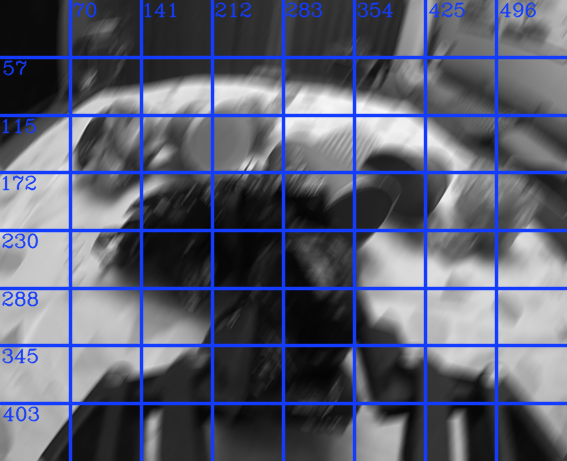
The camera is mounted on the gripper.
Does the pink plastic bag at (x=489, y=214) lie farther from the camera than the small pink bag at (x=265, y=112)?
No.
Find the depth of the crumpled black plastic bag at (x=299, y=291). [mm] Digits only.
102
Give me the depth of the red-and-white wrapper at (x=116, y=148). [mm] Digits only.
215
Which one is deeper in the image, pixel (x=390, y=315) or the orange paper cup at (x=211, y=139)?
orange paper cup at (x=211, y=139)
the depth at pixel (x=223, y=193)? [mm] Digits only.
146
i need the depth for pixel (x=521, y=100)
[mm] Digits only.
1408
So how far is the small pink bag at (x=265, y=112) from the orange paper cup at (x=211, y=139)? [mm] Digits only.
101
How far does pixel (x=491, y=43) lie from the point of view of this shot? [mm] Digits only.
1701
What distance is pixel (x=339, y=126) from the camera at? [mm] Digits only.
427
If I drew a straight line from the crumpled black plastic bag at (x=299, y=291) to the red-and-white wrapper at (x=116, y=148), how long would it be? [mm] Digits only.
216
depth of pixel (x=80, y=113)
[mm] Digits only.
414
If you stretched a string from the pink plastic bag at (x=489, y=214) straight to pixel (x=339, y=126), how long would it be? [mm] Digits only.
279
